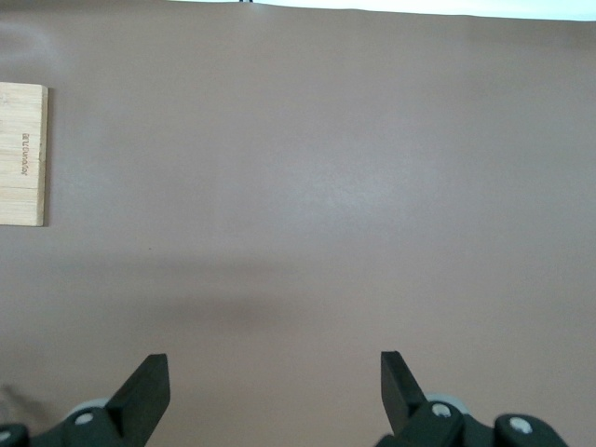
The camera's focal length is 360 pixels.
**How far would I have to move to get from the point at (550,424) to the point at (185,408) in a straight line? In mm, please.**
About 656mm

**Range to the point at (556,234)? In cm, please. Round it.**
About 63cm

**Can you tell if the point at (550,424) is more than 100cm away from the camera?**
No

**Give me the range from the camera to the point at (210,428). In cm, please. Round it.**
About 64cm

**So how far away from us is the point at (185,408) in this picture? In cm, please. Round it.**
About 64cm

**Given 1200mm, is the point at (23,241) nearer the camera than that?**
Yes

